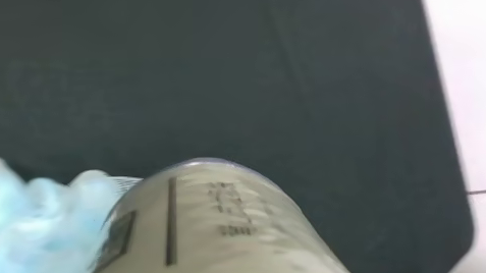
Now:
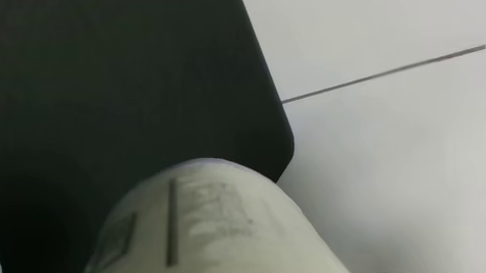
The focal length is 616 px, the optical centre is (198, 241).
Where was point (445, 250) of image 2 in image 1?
out of view
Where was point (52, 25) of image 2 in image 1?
[251, 106]
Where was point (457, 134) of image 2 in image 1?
out of view
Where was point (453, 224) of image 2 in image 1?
out of view
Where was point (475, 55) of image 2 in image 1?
out of view
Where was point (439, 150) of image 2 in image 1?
out of view
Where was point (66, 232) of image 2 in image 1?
out of view
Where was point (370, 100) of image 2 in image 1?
out of view
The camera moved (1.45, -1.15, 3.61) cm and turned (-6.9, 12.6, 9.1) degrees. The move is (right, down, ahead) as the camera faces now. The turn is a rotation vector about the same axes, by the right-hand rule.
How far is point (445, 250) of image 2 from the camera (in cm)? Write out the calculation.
Match in image 1: out of view, so can't triangulate
Depth by eye ≈ 76.2 cm
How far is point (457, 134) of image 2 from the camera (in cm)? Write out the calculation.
Match in image 1: out of view, so can't triangulate
Depth by eye ≈ 68.6 cm
